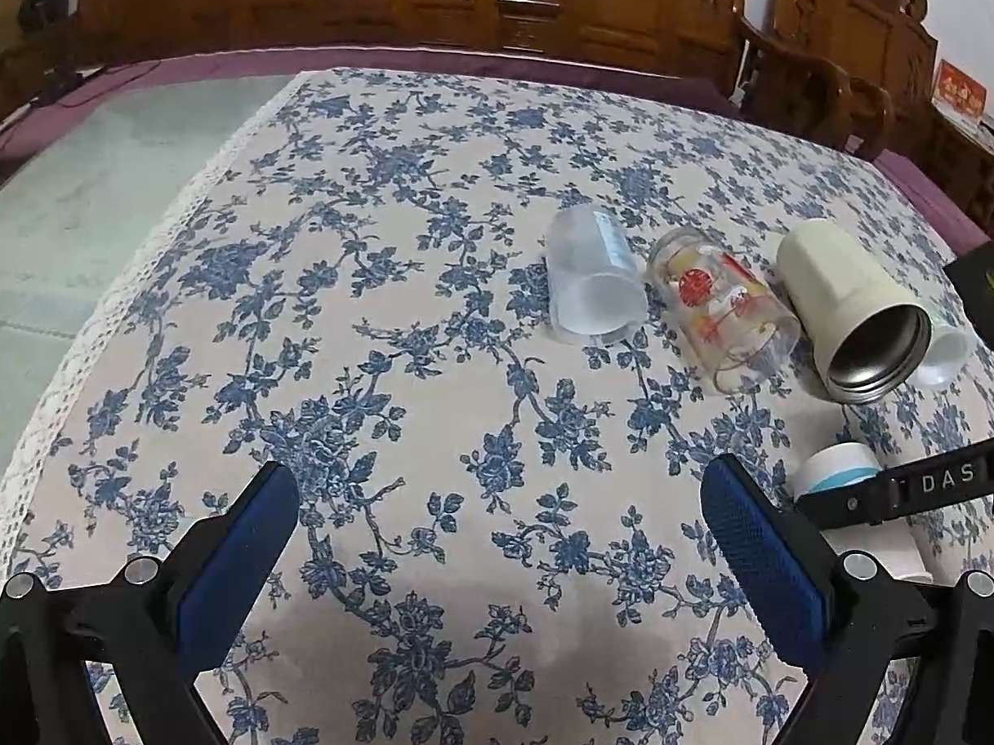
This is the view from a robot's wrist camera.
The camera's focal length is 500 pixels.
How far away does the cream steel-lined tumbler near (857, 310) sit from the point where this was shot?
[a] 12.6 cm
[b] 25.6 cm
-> [b]
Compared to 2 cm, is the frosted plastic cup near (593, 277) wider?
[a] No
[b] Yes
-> [b]
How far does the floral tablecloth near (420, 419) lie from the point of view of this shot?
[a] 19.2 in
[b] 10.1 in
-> [b]
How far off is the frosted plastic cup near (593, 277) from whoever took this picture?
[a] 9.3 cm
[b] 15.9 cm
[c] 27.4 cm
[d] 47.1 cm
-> [c]
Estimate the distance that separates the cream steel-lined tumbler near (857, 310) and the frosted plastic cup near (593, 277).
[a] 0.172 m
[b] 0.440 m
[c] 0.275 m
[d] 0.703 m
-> [a]
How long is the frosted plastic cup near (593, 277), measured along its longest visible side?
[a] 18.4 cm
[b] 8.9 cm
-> [b]
